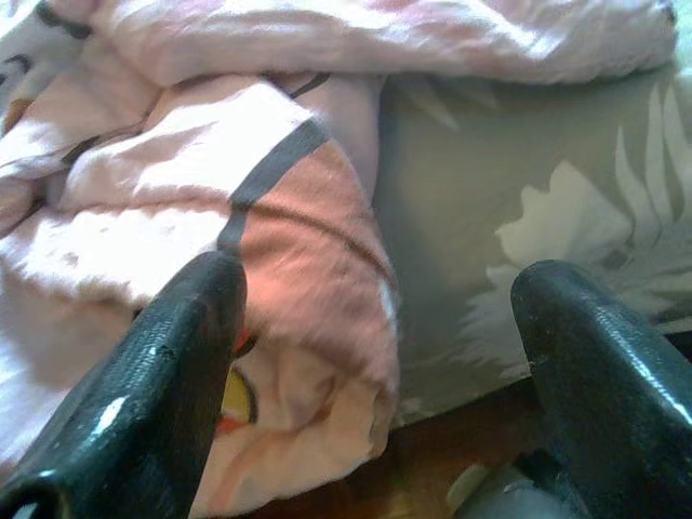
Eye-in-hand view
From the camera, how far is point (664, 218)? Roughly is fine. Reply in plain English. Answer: About 19cm from the camera.
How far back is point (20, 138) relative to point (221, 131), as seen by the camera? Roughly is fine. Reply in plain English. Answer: It's 5cm deeper.
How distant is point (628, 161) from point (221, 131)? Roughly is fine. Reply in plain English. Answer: Straight line: 17cm.
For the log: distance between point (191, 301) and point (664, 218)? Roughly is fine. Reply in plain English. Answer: It's about 21cm.
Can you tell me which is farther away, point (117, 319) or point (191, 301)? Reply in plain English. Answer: It's point (117, 319).
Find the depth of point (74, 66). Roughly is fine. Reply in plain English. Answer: It's 21cm away.
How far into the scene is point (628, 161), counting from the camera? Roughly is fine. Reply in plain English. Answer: The camera is 19cm from point (628, 161).
